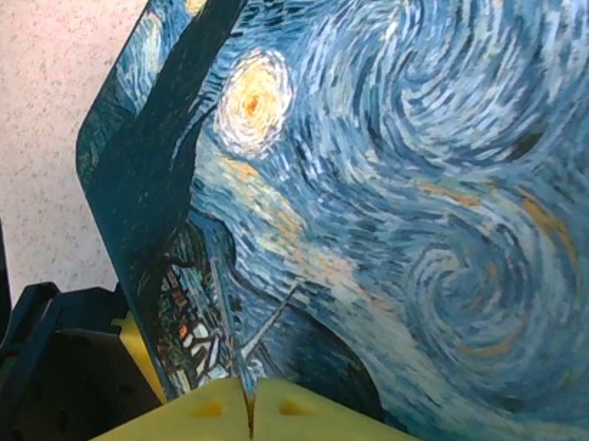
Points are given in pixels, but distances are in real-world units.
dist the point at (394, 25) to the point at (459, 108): 2 cm.
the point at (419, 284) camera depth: 9 cm.
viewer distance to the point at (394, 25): 10 cm.
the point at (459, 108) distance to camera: 9 cm.
